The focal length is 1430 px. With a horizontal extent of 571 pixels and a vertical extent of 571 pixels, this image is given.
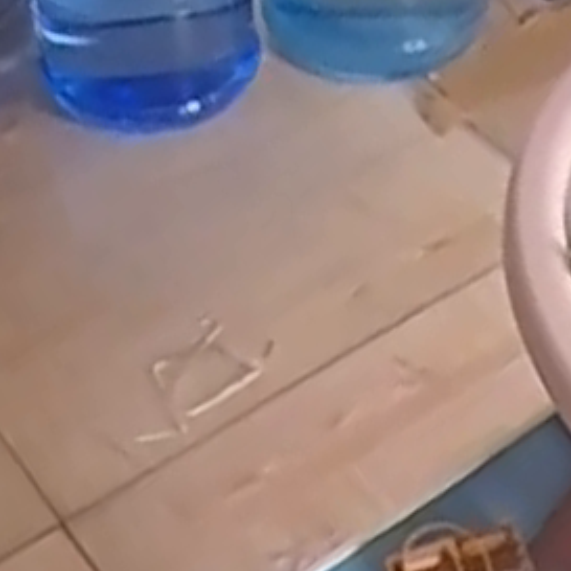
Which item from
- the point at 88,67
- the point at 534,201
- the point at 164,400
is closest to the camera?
the point at 534,201

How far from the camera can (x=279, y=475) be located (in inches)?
48.39

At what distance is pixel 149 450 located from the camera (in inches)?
48.64

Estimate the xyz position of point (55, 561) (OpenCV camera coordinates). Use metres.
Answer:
(-0.186, 0.221, 1.169)

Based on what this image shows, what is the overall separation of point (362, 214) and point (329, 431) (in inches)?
9.31

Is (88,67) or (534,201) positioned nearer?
(534,201)

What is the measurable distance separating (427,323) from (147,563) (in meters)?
0.335

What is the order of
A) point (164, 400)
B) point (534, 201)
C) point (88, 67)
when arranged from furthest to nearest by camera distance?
1. point (88, 67)
2. point (164, 400)
3. point (534, 201)

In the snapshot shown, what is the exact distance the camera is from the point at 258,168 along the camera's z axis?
4.773 ft

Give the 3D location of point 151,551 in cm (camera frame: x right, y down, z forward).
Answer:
(-10.9, 21.4, 118.0)

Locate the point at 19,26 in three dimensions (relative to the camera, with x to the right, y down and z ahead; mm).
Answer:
(-283, -276, 1492)

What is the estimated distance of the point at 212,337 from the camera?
131.0cm

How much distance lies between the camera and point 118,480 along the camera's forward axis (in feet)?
3.984

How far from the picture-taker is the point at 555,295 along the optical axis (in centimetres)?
45.9

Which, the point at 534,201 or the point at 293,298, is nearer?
the point at 534,201

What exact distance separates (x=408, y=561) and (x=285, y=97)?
105.1cm

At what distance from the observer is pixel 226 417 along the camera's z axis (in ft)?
4.142

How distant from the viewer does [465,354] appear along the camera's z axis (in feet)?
4.213

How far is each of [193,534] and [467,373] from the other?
27.7 centimetres

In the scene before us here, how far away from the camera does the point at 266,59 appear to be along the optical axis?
1578mm

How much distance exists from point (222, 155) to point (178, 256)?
15.0cm

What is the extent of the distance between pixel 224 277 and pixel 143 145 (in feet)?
0.701
